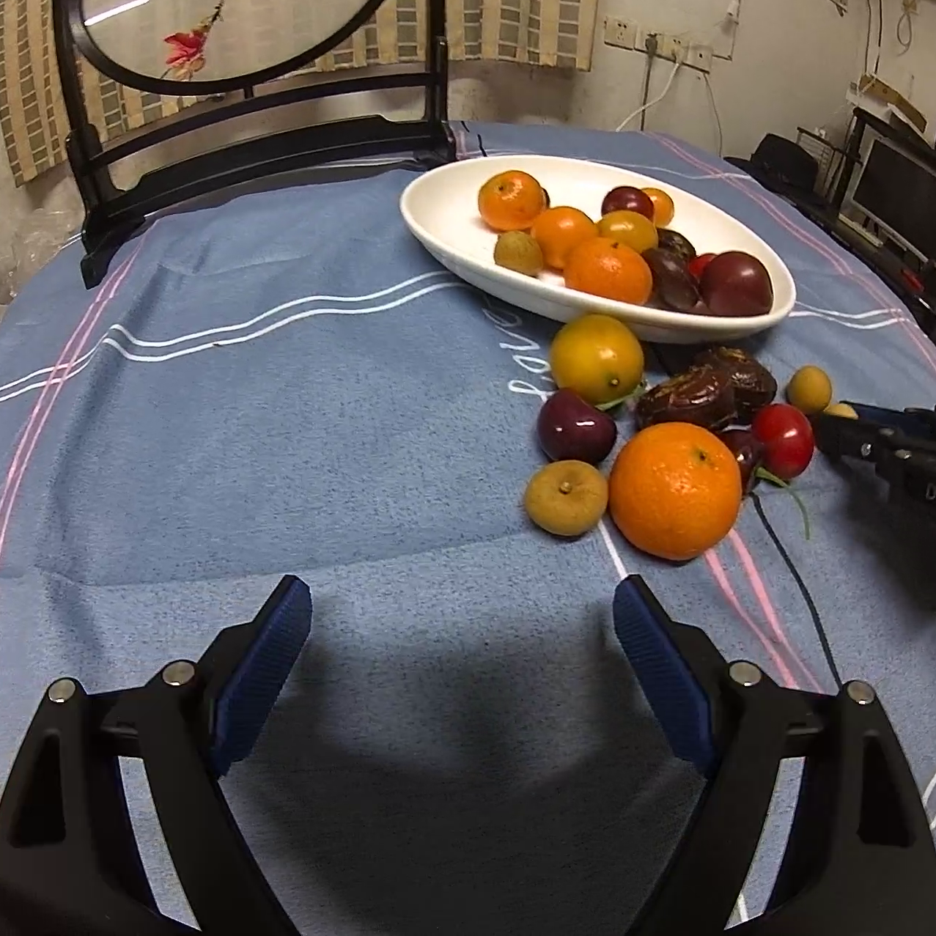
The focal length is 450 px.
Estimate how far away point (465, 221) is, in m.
0.27
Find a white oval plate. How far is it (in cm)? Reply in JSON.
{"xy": [452, 218], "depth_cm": 26.9}
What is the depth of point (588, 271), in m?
0.19
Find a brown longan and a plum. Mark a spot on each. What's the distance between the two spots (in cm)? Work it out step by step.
Brown longan: at (565, 496), depth ~ 13.4 cm
Plum: at (575, 424), depth ~ 14.9 cm
Offset across the image ~ 2.4 cm
Depth offset = 14.9 - 13.4 = 1.5 cm
Total distance = sqrt(offset across the image**2 + depth offset**2) = sqrt(2.4**2 + 1.5**2) = 2.8 cm
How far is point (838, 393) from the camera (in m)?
0.20
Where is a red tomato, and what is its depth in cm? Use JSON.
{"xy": [785, 438], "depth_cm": 14.7}
